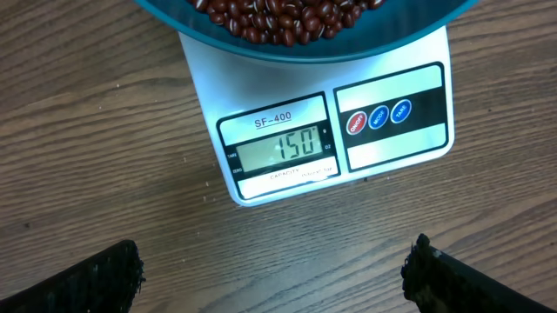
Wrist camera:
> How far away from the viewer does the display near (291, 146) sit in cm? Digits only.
18.0
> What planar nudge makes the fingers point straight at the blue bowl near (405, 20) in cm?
right: 4.9, then up: 7.2
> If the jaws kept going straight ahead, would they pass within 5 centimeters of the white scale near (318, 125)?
yes
